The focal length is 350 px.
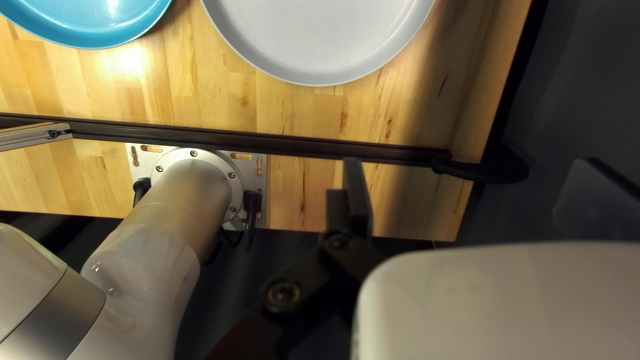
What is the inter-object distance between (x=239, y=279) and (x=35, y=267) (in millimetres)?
411

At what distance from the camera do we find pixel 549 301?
66 millimetres

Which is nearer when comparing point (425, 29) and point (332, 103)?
point (425, 29)

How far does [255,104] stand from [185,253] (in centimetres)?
19.9

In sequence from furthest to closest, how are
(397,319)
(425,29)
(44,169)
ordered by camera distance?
1. (44,169)
2. (425,29)
3. (397,319)

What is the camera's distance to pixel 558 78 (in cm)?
41.5

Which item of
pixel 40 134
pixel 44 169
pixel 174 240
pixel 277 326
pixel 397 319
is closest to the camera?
pixel 397 319

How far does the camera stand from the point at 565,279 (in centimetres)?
7.0

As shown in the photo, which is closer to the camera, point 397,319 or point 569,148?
point 397,319

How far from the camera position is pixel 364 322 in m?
0.07

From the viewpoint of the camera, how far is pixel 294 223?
20.76 inches

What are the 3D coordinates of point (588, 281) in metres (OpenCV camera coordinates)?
(0.054, 0.020, 0.070)

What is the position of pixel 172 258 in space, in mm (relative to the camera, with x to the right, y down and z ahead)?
(-131, 73, 322)

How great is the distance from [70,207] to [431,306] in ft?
1.97

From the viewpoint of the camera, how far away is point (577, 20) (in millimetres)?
389

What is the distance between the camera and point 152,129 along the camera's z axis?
0.45 meters

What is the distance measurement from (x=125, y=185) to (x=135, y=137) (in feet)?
0.30

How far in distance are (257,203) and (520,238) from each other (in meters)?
0.36

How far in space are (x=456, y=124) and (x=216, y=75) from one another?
0.987 feet

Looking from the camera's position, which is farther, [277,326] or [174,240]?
[174,240]

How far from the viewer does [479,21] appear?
0.39m

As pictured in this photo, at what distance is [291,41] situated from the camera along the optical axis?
40.1cm

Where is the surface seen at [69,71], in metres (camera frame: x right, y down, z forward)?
(-0.299, -0.128, 0.427)
